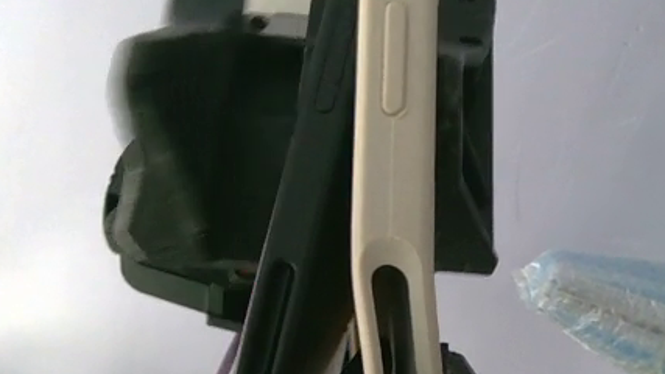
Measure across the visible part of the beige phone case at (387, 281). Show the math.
True span ≈ 1.2 cm
Edge pixels: (352, 282), (433, 281)
Span in pixels = √((433 - 352)² + (282 - 281)²) = 81 px
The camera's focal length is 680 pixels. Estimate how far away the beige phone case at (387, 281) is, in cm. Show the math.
Distance = focal length × true span / span in pixels = 680 × 1.2 / 81 = 10.1 cm
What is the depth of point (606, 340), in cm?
49.7
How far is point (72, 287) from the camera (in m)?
0.76
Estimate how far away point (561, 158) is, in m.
0.62
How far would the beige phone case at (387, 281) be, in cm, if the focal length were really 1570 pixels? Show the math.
Distance = focal length × true span / span in pixels = 1570 × 1.2 / 81 = 23.3 cm
